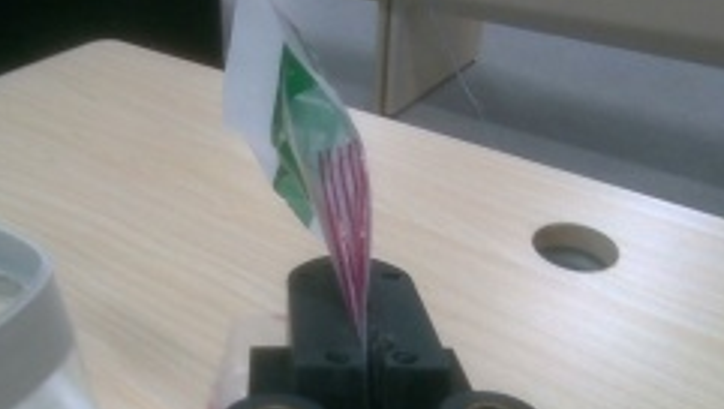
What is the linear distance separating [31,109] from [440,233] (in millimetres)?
379

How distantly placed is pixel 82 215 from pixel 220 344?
16.4 cm

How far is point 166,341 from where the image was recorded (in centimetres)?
33.3

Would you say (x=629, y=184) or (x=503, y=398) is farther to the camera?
(x=629, y=184)

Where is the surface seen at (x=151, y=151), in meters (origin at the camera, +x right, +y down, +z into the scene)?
(-0.166, -0.042, 0.503)

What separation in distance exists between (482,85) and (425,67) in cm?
27.8

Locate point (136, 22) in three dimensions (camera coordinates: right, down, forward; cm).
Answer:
(-46.0, -37.0, 131.8)

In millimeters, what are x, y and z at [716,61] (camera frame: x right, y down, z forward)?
(783, -313, 1597)

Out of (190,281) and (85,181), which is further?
(85,181)

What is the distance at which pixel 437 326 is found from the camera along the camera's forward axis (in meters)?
0.354

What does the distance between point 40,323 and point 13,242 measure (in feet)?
0.127

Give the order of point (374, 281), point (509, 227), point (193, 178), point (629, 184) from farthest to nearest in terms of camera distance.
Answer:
point (629, 184) → point (193, 178) → point (509, 227) → point (374, 281)

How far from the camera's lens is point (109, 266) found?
0.384 m

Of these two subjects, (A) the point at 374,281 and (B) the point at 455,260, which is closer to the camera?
(A) the point at 374,281

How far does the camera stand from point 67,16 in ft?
3.797

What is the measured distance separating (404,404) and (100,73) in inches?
24.58

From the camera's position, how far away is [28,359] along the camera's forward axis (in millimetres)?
210

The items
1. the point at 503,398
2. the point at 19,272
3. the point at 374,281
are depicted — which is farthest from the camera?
the point at 19,272

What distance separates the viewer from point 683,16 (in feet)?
5.198

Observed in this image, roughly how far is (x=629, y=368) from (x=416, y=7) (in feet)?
5.481

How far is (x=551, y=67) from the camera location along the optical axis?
8.051 feet

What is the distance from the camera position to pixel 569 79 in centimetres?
237.6

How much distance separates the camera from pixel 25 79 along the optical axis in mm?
612
